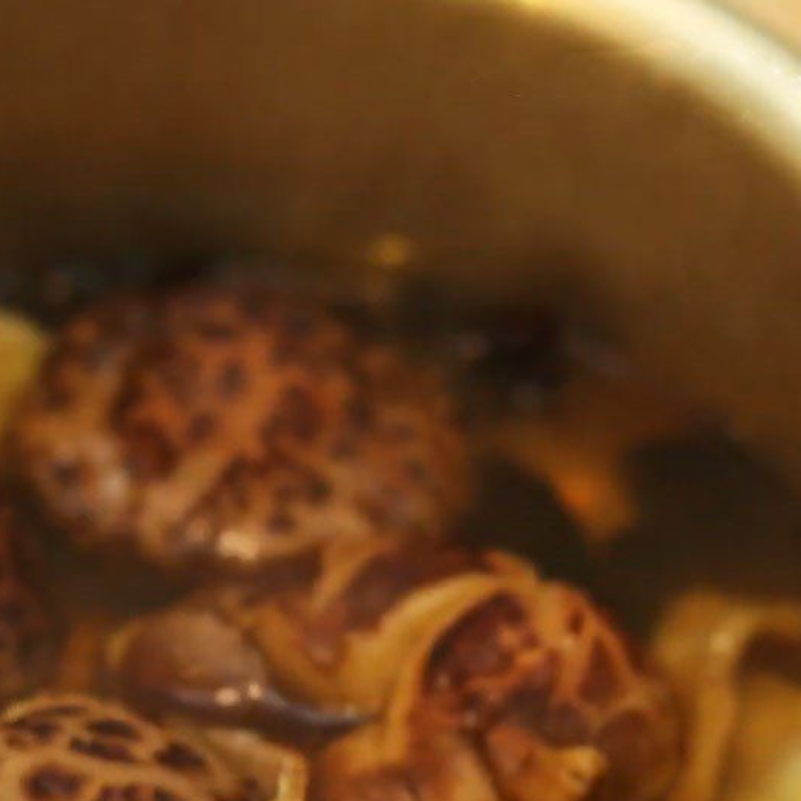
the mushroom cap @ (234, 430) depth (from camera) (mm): 302
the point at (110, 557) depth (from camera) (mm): 307
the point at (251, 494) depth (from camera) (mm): 301
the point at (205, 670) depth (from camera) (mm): 294
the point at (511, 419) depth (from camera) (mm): 332
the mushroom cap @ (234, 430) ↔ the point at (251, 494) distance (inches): 0.3
